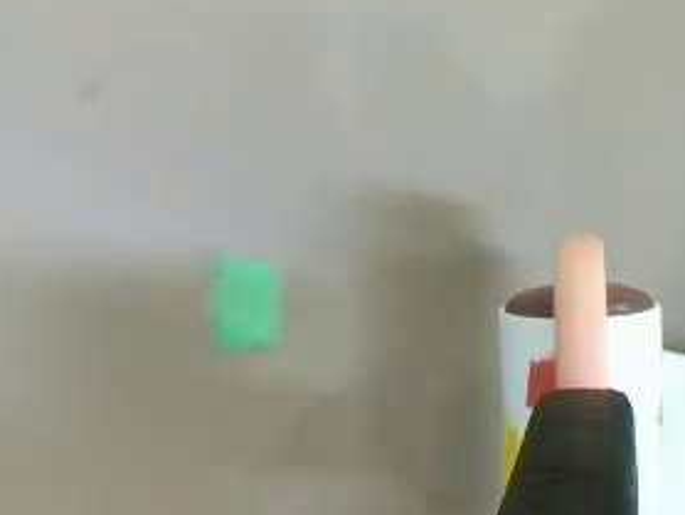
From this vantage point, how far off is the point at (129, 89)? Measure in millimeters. 211mm.
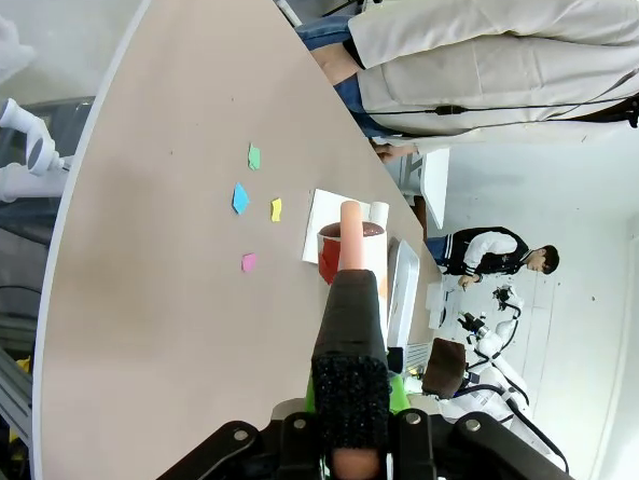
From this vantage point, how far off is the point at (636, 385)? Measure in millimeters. 2335mm.
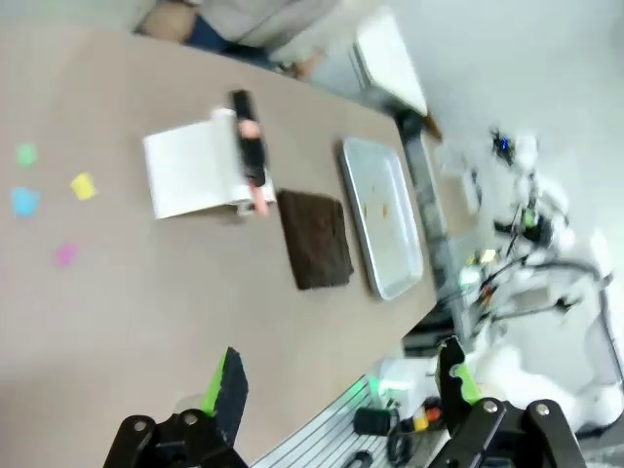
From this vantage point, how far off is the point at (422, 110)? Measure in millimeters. 1471mm.
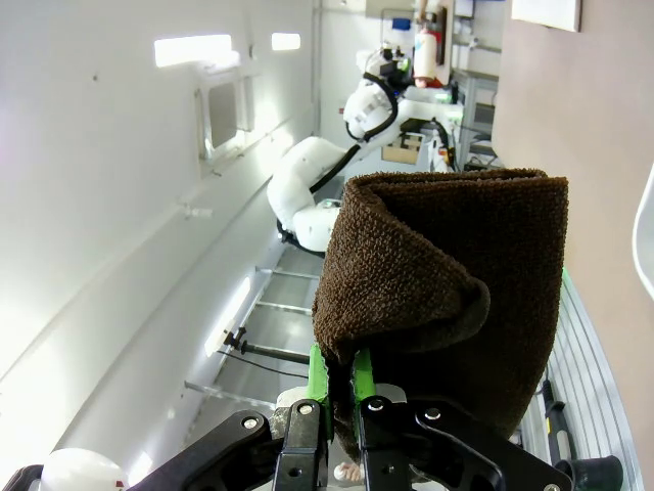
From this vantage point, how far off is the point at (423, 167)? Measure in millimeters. 3312mm.
